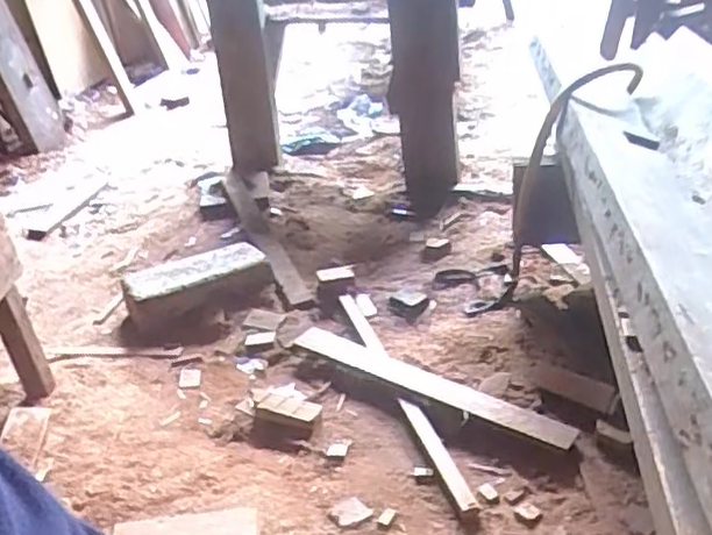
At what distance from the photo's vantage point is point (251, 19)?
7.592 feet

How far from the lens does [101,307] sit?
155.8cm

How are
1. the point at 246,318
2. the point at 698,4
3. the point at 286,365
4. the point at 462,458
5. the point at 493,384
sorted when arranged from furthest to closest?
the point at 698,4, the point at 246,318, the point at 286,365, the point at 493,384, the point at 462,458

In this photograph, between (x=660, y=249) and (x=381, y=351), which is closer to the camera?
(x=660, y=249)

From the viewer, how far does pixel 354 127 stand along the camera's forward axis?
2608 mm

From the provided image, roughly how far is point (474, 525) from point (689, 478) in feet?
1.390

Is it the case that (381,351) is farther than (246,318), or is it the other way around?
(246,318)

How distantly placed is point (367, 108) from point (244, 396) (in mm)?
1717

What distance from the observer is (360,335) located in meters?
1.289

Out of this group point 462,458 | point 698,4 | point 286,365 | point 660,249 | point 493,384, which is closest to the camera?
point 660,249

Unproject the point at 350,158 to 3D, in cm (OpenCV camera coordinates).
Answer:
(-1.7, -34.7, 229.1)

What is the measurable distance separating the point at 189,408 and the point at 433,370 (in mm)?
407

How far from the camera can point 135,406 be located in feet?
3.931

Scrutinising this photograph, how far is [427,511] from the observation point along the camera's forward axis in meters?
0.937

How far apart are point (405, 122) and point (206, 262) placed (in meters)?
0.946

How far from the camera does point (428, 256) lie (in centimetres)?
155.3

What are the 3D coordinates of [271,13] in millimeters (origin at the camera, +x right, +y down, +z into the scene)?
(-263, -793, 2237)

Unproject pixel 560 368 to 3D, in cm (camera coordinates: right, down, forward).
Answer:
(31.0, 15.3, 108.9)

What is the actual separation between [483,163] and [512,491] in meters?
1.247

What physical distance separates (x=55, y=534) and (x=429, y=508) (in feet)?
2.505

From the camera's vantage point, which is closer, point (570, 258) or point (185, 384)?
point (185, 384)

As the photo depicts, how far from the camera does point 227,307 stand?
4.627 feet

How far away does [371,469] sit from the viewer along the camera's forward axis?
1016 mm
